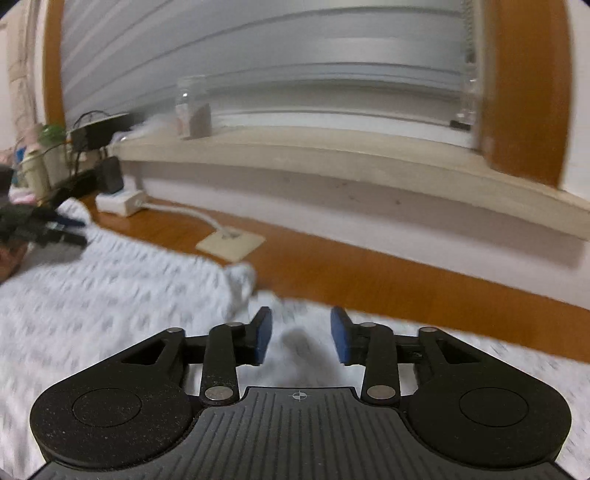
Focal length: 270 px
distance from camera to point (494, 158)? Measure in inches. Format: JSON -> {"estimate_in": 7.4}
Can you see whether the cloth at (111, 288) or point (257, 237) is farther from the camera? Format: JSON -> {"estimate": "point (257, 237)"}
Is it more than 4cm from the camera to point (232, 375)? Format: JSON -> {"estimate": true}
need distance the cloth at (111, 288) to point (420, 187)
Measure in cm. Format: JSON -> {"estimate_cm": 29.1}
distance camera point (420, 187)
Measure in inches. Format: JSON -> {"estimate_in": 8.1}
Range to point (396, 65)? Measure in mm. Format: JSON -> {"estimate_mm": 255}
